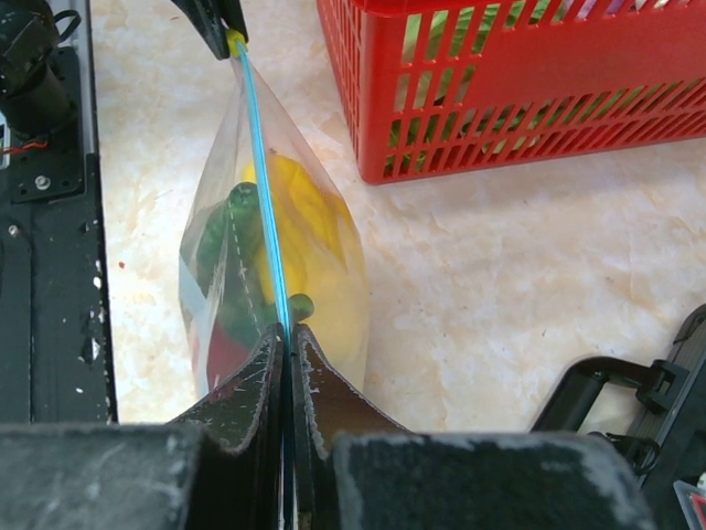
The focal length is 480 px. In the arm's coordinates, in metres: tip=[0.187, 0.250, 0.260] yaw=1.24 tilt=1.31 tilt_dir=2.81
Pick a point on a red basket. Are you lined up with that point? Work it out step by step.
Red basket: at (589, 76)
Going straight down, the gripper lands at: (292, 431)
Gap right in the picture ≈ 0.212 m
Gap up in the picture ≈ 0.228 m
Picture right, in the arm's axes = (cos(yaw), sin(yaw)) = (cos(1.24), sin(1.24)) = (0.325, 0.946)
Picture up, in the arm's axes = (-sin(yaw), cos(yaw)) = (-0.946, 0.325)
Move = gap right * picture right + gap up * picture up = 0.212 * (0.325, 0.946) + 0.228 * (-0.946, 0.325) = (-0.147, 0.275) m
Goal = tip + move = (0.187, 0.250) + (-0.147, 0.275) = (0.040, 0.525) m
Distance to move = sqrt((-0.147)^2 + 0.275^2) = 0.312 m
Lined up (within 0.02 m)? 0.312 >= 0.02, so no
